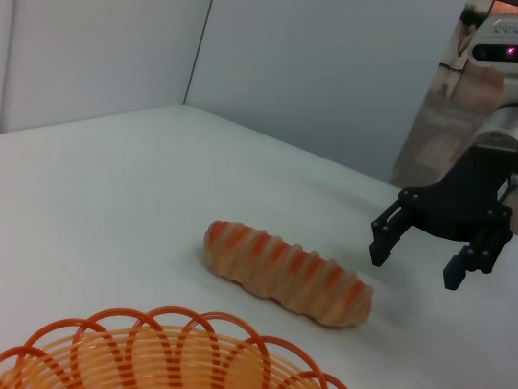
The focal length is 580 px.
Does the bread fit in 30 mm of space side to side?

No

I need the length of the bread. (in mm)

140

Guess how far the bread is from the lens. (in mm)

444

